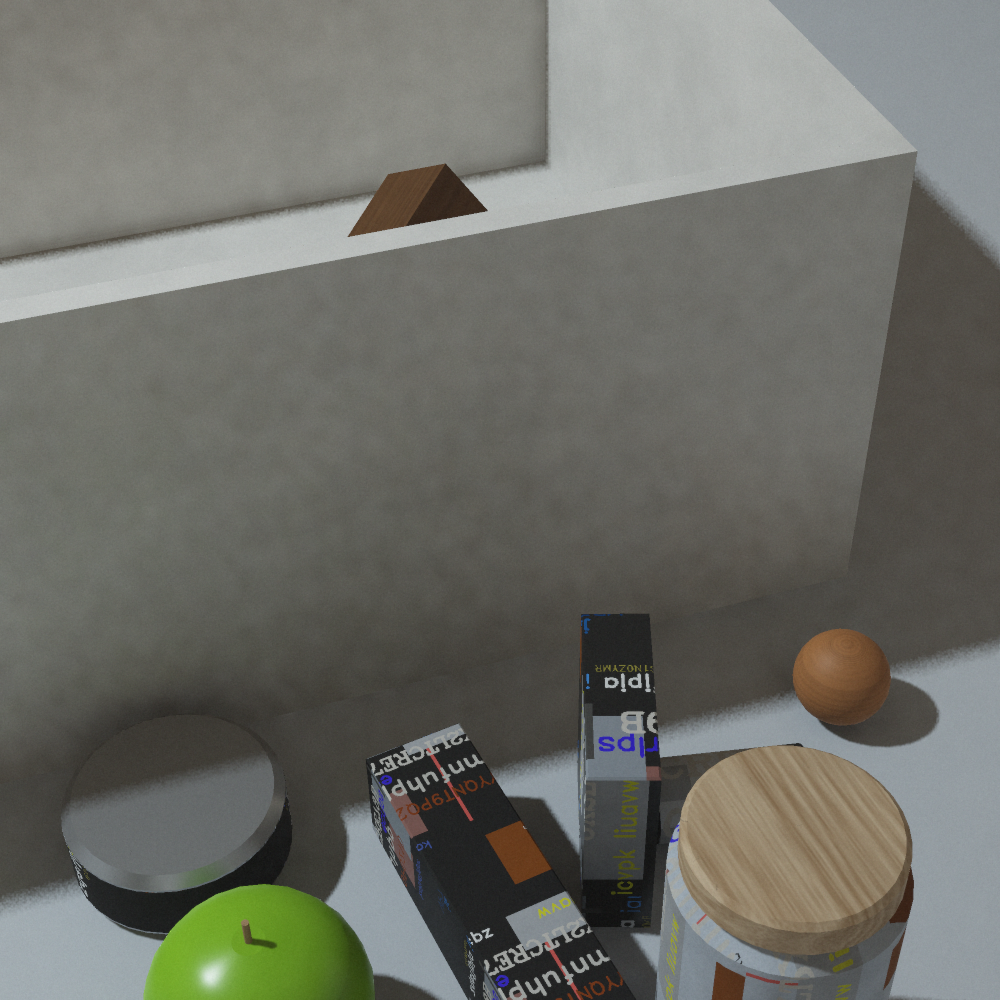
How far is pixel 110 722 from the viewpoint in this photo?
697mm

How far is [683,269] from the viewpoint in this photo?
639mm

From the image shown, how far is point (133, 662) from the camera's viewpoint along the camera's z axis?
2.230 ft

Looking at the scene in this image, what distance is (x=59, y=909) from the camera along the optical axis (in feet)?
2.15

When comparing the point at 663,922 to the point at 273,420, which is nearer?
the point at 663,922

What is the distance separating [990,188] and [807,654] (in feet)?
1.46

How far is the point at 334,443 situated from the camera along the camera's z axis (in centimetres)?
64.0

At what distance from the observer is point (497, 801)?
0.63m

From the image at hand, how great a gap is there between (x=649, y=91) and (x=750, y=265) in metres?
0.24

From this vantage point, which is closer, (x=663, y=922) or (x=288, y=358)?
(x=663, y=922)

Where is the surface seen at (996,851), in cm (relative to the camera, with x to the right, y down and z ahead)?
(19.3, 13.7, 66.8)

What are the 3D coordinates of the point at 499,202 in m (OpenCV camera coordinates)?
(0.000, -0.177, 1.020)

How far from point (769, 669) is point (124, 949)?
0.29m

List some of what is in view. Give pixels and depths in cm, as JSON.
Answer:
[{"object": "jar", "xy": [785, 882], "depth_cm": 49.3}, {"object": "can", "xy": [175, 818], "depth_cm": 64.2}]

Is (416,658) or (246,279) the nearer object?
(246,279)

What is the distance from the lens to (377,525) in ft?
2.21

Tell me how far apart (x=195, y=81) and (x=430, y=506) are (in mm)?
388

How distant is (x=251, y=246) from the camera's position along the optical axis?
3.242 feet
